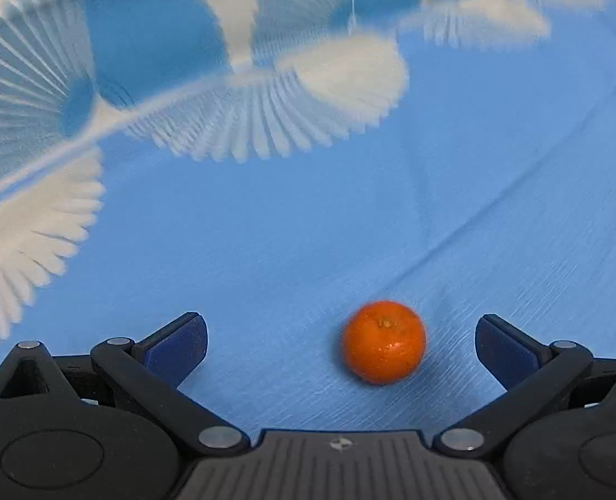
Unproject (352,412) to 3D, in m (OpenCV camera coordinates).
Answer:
(0.018, 0.069, 0.166)

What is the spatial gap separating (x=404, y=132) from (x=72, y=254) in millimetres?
247

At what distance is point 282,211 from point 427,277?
0.310 ft

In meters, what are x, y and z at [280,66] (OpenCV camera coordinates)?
(-0.029, -0.175, 0.368)

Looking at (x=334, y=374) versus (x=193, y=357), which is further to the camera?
(x=334, y=374)

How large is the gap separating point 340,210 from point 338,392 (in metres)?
0.111

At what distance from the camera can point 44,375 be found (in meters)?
0.077

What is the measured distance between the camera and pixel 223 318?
0.202m

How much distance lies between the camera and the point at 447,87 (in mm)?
325

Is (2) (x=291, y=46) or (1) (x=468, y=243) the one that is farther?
(2) (x=291, y=46)

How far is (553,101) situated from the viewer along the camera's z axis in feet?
1.002

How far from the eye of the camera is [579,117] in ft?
0.947

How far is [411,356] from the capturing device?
0.164 metres

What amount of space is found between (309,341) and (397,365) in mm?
45

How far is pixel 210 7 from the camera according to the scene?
0.333m

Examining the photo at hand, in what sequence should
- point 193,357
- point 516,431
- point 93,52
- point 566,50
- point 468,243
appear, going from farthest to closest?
point 566,50, point 93,52, point 468,243, point 193,357, point 516,431

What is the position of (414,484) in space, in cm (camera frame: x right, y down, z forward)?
(1.5, 3.5, 5.2)

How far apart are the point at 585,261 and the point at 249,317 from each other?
0.190 m

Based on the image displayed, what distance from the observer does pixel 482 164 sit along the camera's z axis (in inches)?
10.15

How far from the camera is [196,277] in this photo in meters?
0.221

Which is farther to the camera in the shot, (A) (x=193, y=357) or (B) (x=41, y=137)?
(B) (x=41, y=137)

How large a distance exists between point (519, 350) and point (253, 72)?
0.346 m

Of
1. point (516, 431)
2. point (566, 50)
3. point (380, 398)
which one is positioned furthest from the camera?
point (566, 50)
